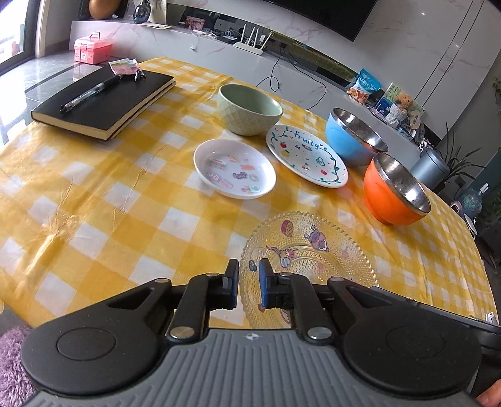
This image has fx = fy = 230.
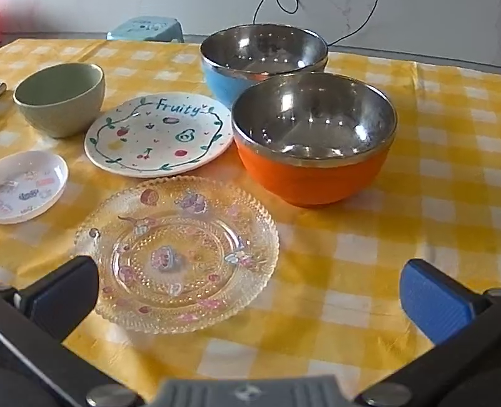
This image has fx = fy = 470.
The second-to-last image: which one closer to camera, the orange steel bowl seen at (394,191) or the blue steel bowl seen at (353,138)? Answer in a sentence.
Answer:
The orange steel bowl is the nearer one.
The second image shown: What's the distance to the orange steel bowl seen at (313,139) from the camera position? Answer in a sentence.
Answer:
I'd estimate 37.0 cm.
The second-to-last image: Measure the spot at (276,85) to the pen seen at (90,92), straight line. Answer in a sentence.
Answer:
It's about 132.0 cm.
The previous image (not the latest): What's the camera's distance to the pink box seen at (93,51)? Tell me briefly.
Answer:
103.3 cm.
